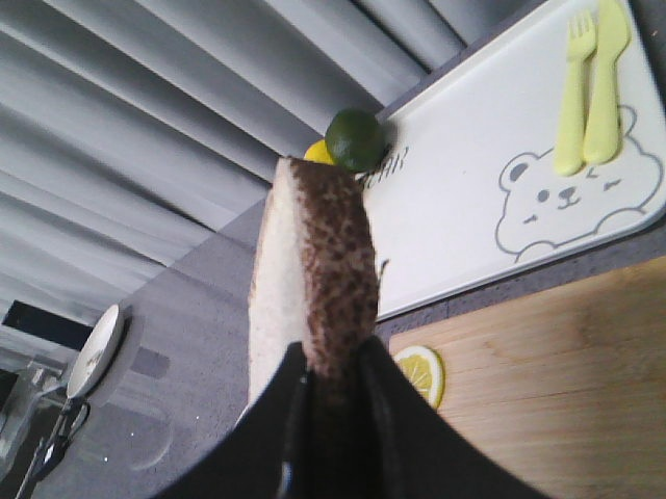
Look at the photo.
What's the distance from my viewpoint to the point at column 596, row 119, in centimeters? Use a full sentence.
Seen from the camera, the point at column 596, row 119 lies at a depth of 35 cm.

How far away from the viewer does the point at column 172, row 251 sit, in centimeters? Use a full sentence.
The picture puts the point at column 172, row 251 at a depth of 104 cm.

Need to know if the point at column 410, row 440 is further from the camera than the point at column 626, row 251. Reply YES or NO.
NO

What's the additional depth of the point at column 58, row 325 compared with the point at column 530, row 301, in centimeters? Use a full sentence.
The depth gap between the point at column 530, row 301 and the farther point at column 58, row 325 is 98 cm.

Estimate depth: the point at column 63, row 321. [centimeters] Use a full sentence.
Looking through the camera, the point at column 63, row 321 is about 130 cm away.

